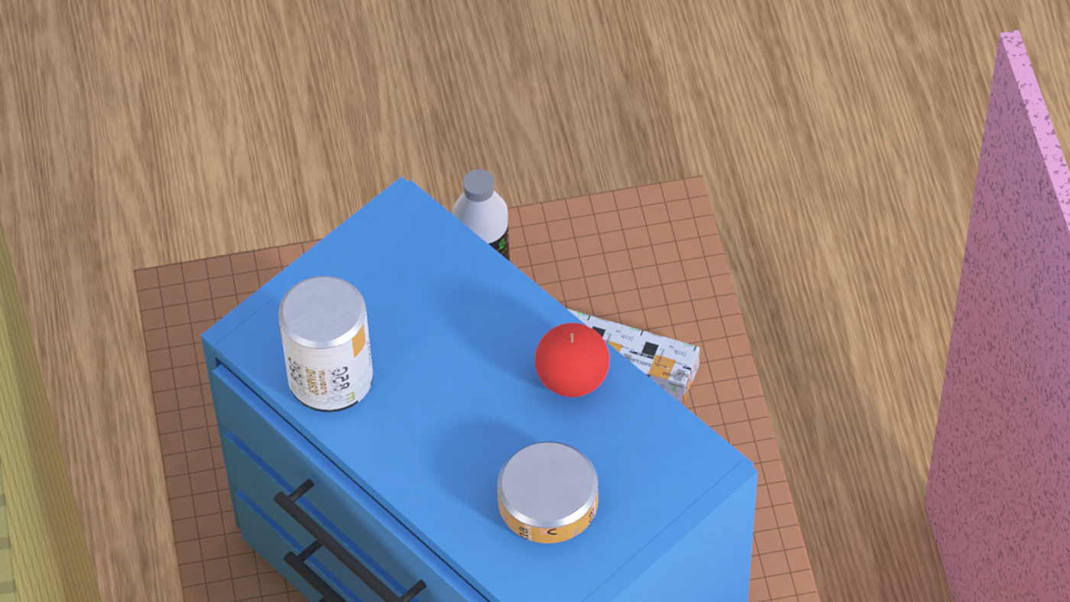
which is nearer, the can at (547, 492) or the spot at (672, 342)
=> can at (547, 492)
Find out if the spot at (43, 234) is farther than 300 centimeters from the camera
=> Yes.
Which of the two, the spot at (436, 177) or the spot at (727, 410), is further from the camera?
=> spot at (436, 177)
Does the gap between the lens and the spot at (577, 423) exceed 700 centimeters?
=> No.
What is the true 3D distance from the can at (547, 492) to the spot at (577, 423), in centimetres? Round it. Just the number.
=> 10
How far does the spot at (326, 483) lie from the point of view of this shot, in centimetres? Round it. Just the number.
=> 283
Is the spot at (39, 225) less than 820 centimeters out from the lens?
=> Yes.
